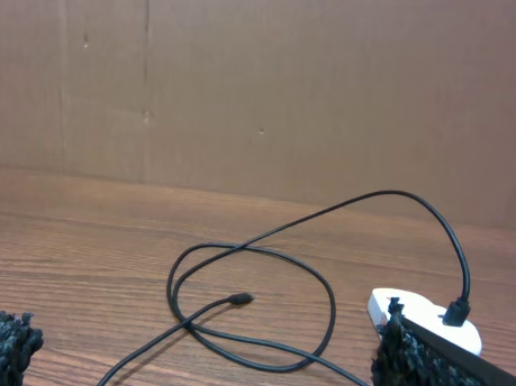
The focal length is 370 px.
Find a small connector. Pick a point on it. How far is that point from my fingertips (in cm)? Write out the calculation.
Where the fingertips would meet: pixel (206, 334), depth ≈ 9.5 cm
Small connector: pixel (459, 309), depth ≈ 28.3 cm
Ahead = object depth - fingertip depth = 28.3 - 9.5 = 18.8 cm
Right of the fingertips ≈ 19.8 cm
Down from the fingertips ≈ 5.1 cm
Straight-line distance = √(ahead² + right² + down²) = √(18.8² + 19.8² + 5.1²) = 27.8 cm
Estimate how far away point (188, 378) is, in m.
0.295
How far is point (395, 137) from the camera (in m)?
0.568
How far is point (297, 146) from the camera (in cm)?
59.3
